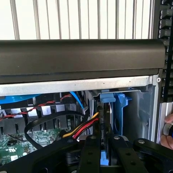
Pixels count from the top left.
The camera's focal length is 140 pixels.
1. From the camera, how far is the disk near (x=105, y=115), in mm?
~169 mm.
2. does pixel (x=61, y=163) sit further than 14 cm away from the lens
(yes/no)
No.
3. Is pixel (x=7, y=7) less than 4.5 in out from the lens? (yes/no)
No.
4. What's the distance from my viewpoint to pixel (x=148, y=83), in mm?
~149 mm.
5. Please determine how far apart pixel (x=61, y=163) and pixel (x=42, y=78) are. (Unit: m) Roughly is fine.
~0.07 m.
